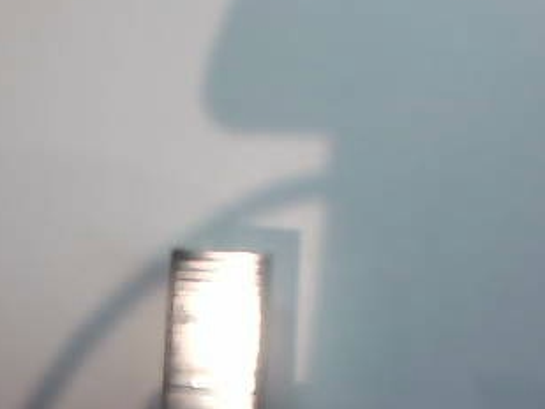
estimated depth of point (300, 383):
11.3 centimeters
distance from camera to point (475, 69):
10.5 centimeters
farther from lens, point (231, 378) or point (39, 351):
point (39, 351)
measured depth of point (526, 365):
10.5 centimeters
